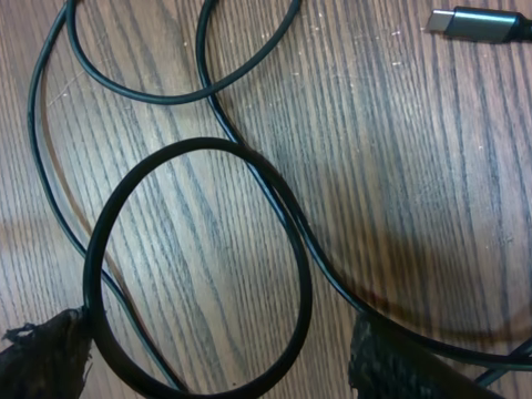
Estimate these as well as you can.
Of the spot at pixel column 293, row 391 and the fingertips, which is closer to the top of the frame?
The fingertips.
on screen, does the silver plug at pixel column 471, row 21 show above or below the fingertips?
Above.
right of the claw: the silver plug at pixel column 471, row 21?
Yes.
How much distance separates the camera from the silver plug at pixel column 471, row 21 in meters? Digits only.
0.135
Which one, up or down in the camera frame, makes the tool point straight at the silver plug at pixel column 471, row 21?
up
